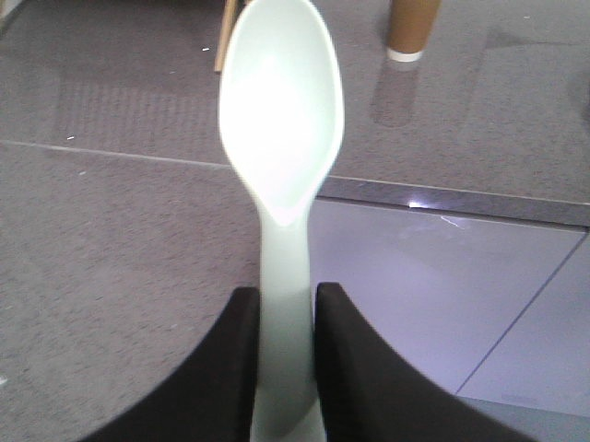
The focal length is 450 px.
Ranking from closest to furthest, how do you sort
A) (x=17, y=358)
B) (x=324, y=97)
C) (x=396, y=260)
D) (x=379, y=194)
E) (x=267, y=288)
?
(x=267, y=288) < (x=324, y=97) < (x=17, y=358) < (x=379, y=194) < (x=396, y=260)

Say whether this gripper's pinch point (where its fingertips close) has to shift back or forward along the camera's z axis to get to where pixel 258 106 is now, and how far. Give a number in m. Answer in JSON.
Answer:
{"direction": "forward", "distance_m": 0.033}

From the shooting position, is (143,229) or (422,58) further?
(422,58)

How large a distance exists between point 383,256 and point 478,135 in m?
0.228

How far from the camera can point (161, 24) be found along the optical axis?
873 mm

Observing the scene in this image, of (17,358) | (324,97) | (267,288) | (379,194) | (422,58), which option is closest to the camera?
(267,288)

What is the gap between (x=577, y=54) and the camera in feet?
2.578

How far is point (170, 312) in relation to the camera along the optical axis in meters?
0.470

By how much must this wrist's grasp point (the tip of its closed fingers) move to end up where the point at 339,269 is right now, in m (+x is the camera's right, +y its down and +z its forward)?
(0.088, 0.088, 0.648)

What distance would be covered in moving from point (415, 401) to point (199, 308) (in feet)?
1.401

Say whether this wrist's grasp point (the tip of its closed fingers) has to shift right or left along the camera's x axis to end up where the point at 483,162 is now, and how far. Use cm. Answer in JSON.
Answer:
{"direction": "right", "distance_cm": 26.3}

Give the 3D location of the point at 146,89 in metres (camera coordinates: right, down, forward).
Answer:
(-0.228, -0.178, 0.734)

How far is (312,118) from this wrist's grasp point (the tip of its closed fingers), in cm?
6.4

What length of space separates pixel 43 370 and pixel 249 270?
218 mm

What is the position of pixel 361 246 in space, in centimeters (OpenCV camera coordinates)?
(11.7, 7.3, 71.1)

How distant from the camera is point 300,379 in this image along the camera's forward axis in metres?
0.108

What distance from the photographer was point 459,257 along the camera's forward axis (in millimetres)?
693

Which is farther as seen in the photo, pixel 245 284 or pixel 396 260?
pixel 396 260

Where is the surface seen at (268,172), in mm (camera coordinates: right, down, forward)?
(-5, -8, 132)

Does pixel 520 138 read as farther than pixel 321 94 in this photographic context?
Yes

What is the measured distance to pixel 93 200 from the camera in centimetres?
57.4

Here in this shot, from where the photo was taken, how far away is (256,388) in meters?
0.106

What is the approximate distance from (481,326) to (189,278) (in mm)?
593

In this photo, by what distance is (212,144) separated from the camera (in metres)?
0.644

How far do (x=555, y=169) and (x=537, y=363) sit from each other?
0.497 meters

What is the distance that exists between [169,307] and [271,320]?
391 millimetres

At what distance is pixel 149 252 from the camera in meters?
0.520
